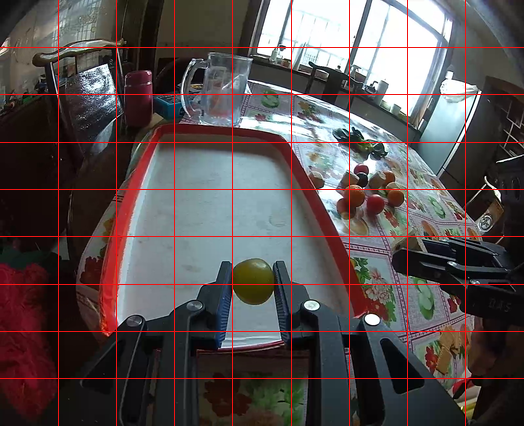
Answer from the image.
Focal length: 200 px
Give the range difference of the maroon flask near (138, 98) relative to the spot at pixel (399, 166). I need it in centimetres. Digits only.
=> -13.3
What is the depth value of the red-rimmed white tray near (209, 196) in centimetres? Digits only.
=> 22.9
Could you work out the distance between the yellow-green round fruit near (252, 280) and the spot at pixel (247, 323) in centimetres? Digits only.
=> 6.1
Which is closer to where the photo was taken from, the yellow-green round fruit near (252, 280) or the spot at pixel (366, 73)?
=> yellow-green round fruit near (252, 280)
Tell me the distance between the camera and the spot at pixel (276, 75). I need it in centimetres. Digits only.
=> 135.4
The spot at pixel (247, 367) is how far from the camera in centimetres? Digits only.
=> 11.8
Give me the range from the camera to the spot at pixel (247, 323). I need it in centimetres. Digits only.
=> 14.2
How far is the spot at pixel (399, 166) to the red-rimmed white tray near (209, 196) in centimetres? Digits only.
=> 55.7
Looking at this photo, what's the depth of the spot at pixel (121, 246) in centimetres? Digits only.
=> 14.3
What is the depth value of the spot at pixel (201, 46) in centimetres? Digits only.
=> 122.0
